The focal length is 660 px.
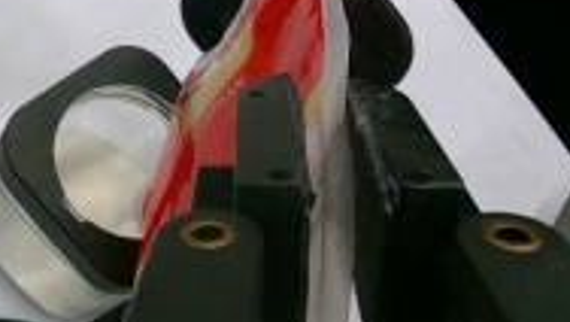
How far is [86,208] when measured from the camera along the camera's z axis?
0.298m

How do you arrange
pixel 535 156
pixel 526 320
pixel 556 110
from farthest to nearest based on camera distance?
pixel 556 110
pixel 535 156
pixel 526 320

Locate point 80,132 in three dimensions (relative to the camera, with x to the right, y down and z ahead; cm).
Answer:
(-9.7, -1.4, 30.8)

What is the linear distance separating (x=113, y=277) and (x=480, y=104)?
0.346 m

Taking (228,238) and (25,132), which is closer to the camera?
(228,238)

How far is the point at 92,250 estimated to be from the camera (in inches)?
8.24

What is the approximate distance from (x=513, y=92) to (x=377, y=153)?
1.502 ft

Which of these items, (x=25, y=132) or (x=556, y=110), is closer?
(x=25, y=132)

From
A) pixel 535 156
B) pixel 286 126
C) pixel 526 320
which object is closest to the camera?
pixel 526 320

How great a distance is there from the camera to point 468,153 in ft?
1.505

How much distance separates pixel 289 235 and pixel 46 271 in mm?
184

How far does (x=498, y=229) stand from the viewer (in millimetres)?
77

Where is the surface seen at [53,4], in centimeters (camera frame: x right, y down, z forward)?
(-11.7, -7.9, 32.1)

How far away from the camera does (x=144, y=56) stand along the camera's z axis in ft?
0.800

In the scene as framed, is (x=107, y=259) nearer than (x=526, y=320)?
No

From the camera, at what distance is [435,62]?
473 mm

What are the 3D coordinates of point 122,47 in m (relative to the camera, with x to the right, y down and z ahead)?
(-0.060, -0.042, 0.240)

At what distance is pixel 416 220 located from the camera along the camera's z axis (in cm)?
8.1

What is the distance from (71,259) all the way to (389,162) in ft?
0.515

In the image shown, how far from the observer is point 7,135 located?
206 mm

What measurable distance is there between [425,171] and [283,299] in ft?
0.079

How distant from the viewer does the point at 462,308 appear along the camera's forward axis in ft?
0.247

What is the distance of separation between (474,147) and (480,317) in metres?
0.413
